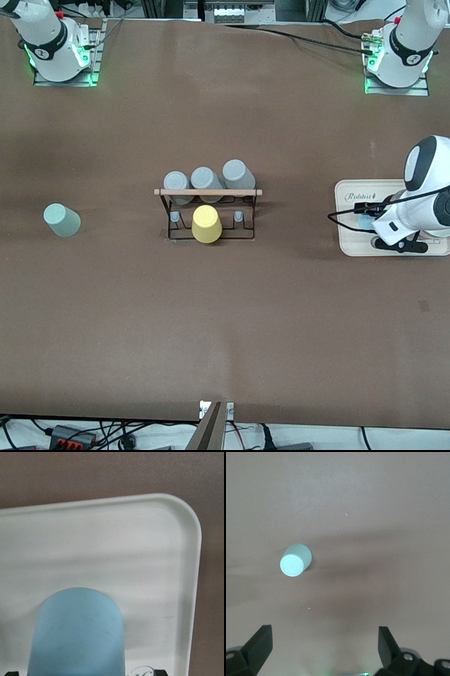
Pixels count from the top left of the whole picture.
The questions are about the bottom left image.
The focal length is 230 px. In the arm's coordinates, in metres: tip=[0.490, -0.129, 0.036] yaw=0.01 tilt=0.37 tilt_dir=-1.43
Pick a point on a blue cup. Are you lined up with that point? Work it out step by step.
Blue cup: pixel (75, 659)
Going straight down, the gripper lands at: (87, 639)
Offset right in the image ≈ -0.005 m
Offset up in the image ≈ 0.042 m, ignoring height (the point only appears below the landing spot because of the viewpoint)
Image right, in the arm's axes = (cos(yaw), sin(yaw)) = (cos(0.01), sin(0.01)) = (1.000, 0.010)
Image up, in the arm's axes = (-sin(yaw), cos(yaw)) = (-0.010, 1.000)
Move = offset right × image right + offset up × image up = -0.005 × (1.000, 0.010) + 0.042 × (-0.010, 1.000) = (-0.005, 0.042) m
Goal = tip + move = (0.490, -0.129) + (-0.005, 0.042) = (0.485, -0.087) m
Distance to move = √((-0.005)² + 0.042²) = 0.042 m
Lined up (within 0.02 m)? 0.042 ≥ 0.02, so no
